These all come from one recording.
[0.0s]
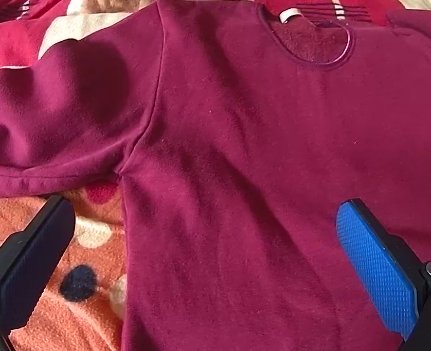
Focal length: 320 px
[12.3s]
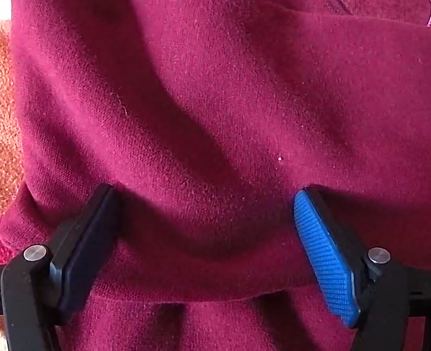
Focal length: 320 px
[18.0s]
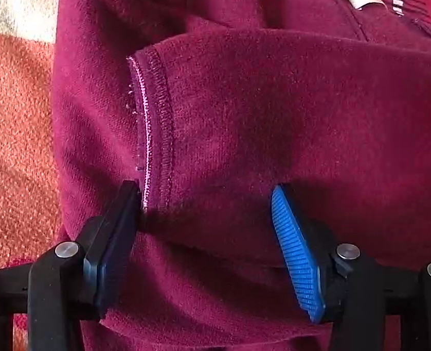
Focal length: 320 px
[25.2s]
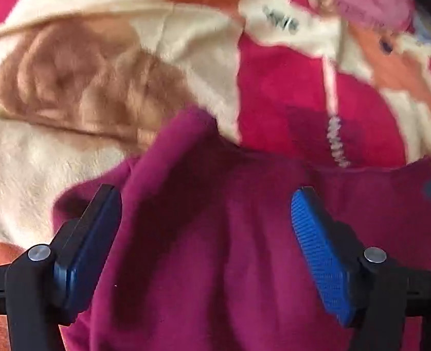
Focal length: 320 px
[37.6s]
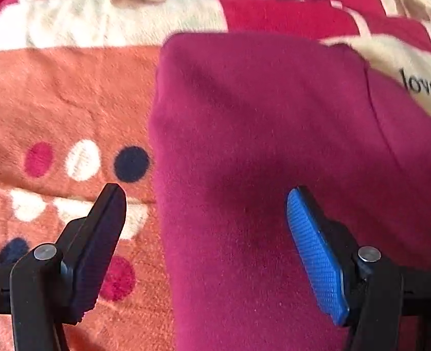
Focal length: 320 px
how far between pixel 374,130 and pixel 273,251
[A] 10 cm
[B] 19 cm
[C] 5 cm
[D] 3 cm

[A]

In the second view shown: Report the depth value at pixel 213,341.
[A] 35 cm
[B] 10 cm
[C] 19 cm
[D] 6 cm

[B]

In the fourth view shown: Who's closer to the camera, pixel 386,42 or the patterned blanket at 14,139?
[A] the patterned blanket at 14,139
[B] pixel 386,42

[A]

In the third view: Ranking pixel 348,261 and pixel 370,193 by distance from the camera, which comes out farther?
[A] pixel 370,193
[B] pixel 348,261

[A]

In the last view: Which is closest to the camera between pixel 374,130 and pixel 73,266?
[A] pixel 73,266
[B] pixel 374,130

[A]

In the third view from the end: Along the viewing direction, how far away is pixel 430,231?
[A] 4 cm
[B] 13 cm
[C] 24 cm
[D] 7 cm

[B]

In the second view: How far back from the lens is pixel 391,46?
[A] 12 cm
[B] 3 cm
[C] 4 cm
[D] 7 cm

[A]

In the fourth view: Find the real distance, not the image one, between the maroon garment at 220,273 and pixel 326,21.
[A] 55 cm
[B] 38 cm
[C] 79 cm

[B]

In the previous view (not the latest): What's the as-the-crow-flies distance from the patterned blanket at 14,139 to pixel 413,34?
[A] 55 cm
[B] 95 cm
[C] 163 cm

[B]

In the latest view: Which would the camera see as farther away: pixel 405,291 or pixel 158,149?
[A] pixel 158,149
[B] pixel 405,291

[A]

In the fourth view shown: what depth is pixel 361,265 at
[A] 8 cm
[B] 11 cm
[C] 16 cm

[A]

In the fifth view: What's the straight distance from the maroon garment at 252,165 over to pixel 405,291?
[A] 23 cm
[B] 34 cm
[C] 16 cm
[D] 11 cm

[D]

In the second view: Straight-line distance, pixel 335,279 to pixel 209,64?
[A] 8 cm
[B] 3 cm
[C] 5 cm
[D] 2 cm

[A]

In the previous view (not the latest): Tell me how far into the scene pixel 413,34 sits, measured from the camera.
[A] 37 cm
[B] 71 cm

[B]

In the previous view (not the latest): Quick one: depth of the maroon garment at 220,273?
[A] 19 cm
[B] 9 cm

[A]

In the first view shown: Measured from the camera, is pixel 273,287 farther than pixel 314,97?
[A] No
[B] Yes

[A]

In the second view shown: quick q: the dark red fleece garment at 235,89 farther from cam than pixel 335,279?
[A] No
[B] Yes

[B]

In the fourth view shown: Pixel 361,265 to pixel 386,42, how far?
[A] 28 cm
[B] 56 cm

[B]

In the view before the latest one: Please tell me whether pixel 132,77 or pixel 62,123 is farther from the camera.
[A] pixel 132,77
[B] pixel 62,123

[A]

